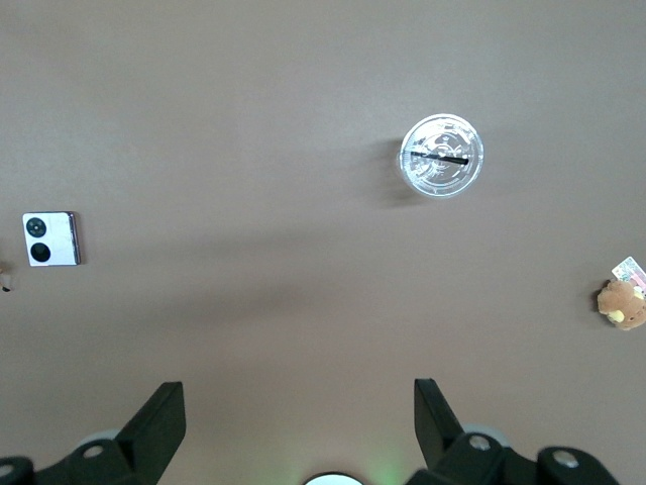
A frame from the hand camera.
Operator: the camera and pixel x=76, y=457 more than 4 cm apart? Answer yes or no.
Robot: yes
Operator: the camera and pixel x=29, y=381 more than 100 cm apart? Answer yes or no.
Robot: no
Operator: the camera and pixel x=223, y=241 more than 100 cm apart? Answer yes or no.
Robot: no
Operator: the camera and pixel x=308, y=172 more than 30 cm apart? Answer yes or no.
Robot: yes
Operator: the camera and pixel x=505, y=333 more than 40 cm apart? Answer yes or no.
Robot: yes
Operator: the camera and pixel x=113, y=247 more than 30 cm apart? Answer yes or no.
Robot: yes
